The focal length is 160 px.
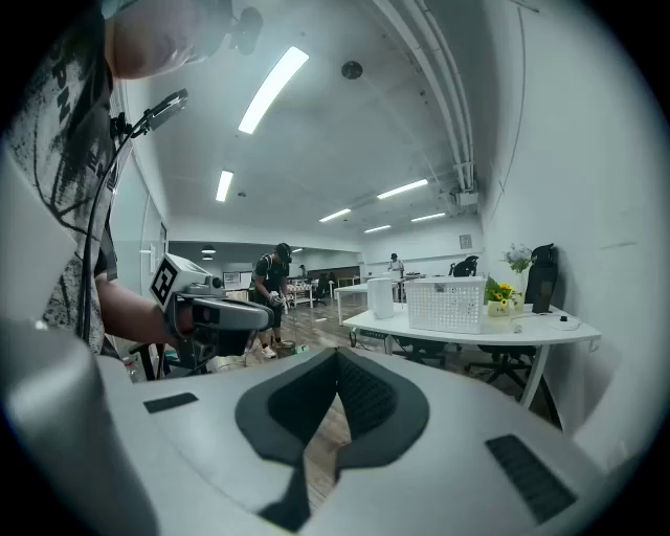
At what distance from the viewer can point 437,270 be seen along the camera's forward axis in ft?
17.782

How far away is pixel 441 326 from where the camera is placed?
0.579 m

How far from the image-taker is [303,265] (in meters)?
5.373

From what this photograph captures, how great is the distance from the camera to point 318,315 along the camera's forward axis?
3.912 metres

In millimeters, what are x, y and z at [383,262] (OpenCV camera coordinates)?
(1788, -238, 5889)

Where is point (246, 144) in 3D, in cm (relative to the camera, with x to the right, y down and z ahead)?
(-180.8, -247.8, 243.9)

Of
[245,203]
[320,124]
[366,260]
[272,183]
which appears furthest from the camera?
[366,260]

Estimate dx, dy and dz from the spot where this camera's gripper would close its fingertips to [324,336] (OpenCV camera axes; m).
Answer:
(-0.216, 1.135, 2.520)

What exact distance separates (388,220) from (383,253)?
131.4 centimetres

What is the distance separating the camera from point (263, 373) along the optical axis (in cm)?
6.6

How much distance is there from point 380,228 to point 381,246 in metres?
0.689

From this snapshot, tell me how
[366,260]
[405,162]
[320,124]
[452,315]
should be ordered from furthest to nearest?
1. [366,260]
2. [405,162]
3. [320,124]
4. [452,315]

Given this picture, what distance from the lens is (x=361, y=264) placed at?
588.6 cm

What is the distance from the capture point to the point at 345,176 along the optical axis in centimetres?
370.1

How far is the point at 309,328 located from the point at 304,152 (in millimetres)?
3690

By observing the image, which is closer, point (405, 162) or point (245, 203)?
point (405, 162)

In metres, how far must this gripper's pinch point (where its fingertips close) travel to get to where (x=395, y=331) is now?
0.664

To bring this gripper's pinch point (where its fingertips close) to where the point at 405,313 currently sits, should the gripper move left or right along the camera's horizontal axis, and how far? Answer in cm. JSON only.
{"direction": "right", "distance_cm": 42.8}

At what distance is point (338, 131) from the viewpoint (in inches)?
95.00

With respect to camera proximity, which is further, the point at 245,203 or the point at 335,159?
the point at 245,203

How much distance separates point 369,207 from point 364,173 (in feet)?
5.638

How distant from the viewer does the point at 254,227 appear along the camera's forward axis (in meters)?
4.636

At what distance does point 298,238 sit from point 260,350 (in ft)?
12.910

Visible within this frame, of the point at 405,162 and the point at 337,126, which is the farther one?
the point at 405,162

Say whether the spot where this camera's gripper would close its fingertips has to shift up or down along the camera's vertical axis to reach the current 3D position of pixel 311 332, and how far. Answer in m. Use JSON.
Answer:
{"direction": "down", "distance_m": 1.163}

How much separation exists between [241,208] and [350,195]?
3.496 meters

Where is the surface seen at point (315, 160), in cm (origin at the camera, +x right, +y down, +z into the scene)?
(-47.5, -242.6, 314.2)
